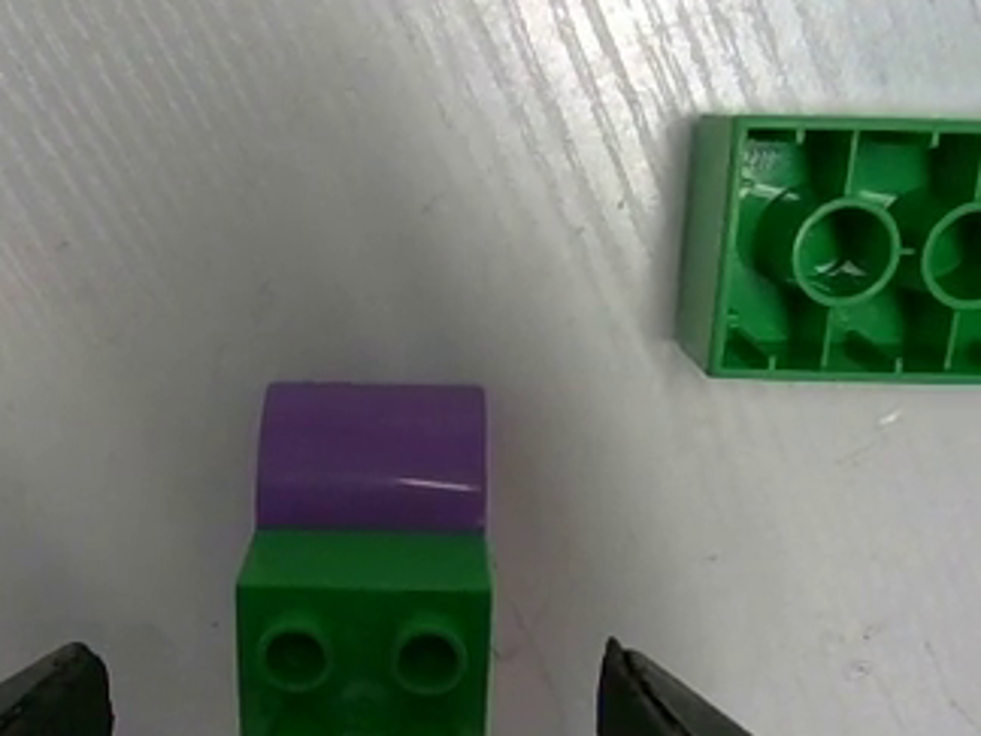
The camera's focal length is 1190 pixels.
In image coordinates, must the small green lego at [361, 628] move up or down to reach the purple lego at [355, 455]? Up
Quick check: is the purple lego at [355, 455] less than 20 mm wide? No
